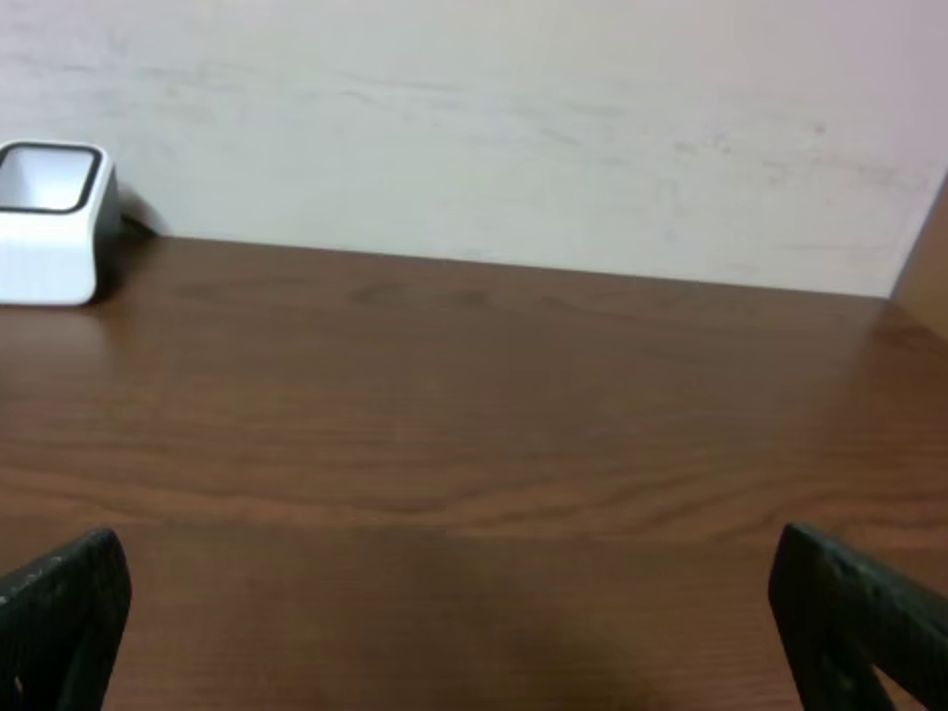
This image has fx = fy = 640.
Operator: Which way is the white barcode scanner seen at (40, 214) from the fingertips, left or right, and how far?
Robot: 0.270 m left to line up with the white barcode scanner seen at (40, 214).
Operator: If we only count the gripper's forward direction, how far is the white barcode scanner seen at (40, 214) from the fingertips?
Robot: Estimated 0.351 m.
